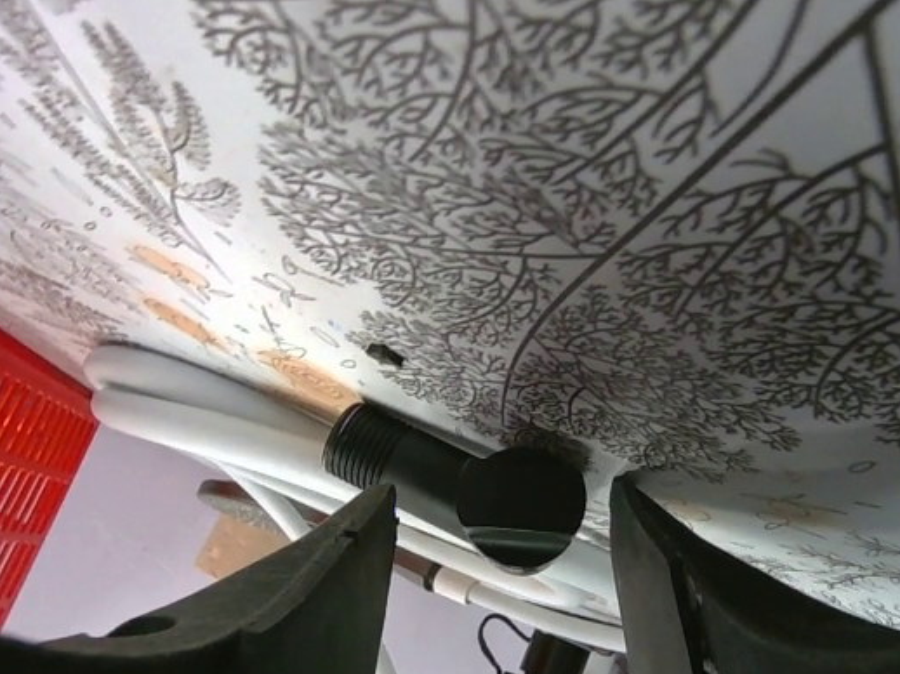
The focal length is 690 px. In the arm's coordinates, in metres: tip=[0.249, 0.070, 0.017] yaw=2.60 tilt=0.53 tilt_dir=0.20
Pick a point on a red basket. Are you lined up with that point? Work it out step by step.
Red basket: pixel (26, 426)
Where the gripper would land: (526, 449)
Error right in the image ≈ -0.335 m
Error up in the image ≈ -0.272 m (measured in the arm's xy plane; from this camera angle, the point appears above the landing spot)
Image right, in the arm's axes = (cos(yaw), sin(yaw)) = (cos(2.60), sin(2.60)) = (-0.857, 0.516)
Image up, in the arm's axes = (-sin(yaw), cos(yaw)) = (-0.516, -0.857)
Move = error right × image right + error up × image up = -0.335 × (-0.857, 0.516) + (-0.272) × (-0.516, -0.857) = (0.427, 0.060) m
Target = tip + move = (0.249, 0.070) + (0.427, 0.060) = (0.676, 0.130) m
Distance to move = √(0.427² + 0.060²) = 0.431 m
Lined up (within 0.02 m)? 0.431 ≥ 0.02, so no
